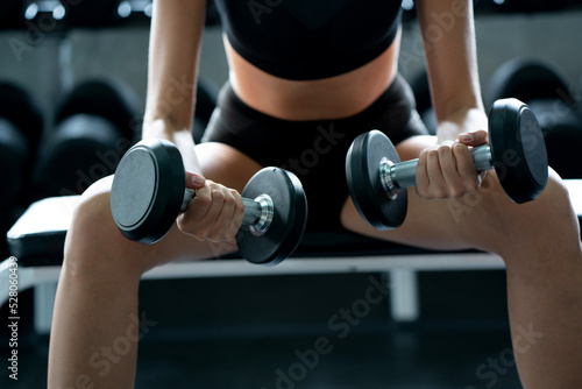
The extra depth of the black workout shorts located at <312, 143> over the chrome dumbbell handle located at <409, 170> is 32.7cm.
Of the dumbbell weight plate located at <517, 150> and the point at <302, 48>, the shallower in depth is the dumbbell weight plate located at <517, 150>.
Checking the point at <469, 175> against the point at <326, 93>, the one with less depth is the point at <469, 175>.
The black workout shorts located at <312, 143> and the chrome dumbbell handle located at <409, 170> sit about 34.9cm from each other.
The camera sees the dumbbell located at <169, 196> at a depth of 104.5cm.
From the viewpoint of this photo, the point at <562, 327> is 112.9cm away.
